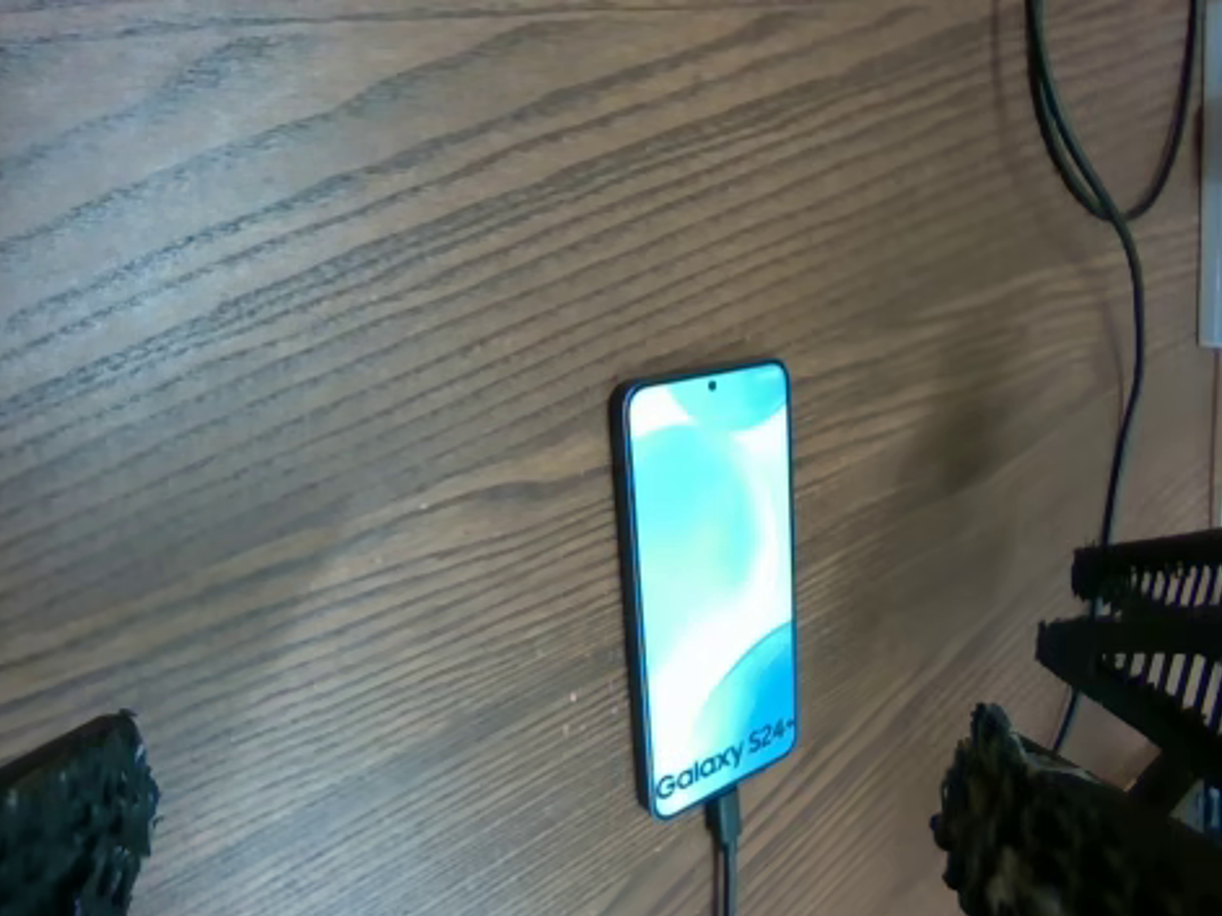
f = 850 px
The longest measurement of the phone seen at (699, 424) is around 15.5 centimetres.
